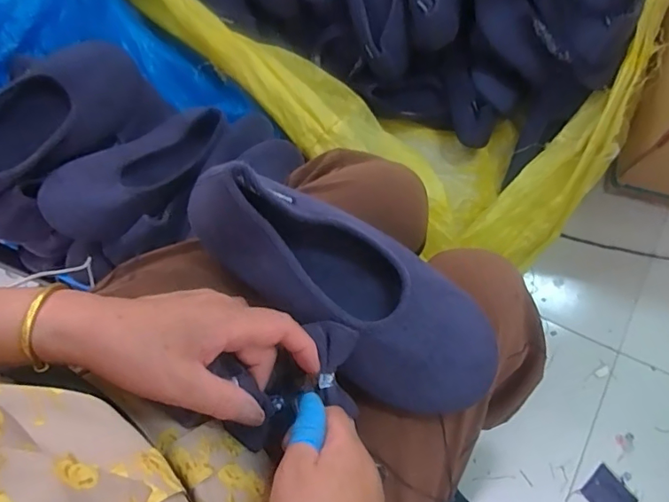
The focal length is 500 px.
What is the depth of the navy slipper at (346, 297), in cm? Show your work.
Opposite edges: (194, 188), (487, 392)
Real size across the view ≈ 25.6 cm
Size in pixels = √((487 − 194)² + (392 − 188)²) = 357 px
Distance from the camera = focal length × real size / size in pixels = 500 × 25.6 / 357 = 35.9 cm
